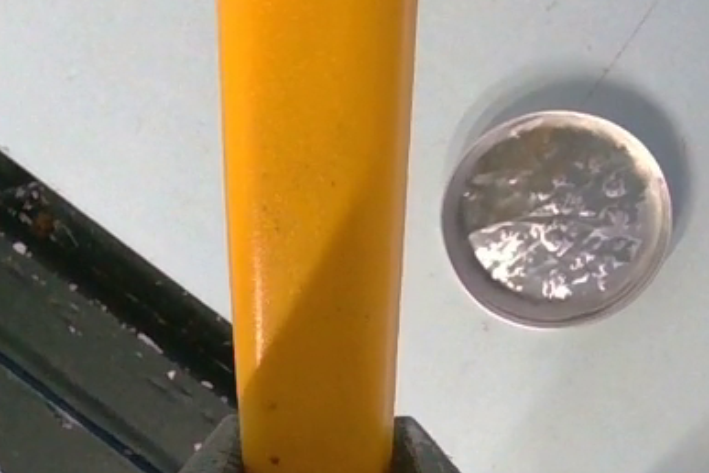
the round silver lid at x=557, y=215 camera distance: 31.4 centimeters.
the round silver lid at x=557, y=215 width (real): 8.7 centimeters.
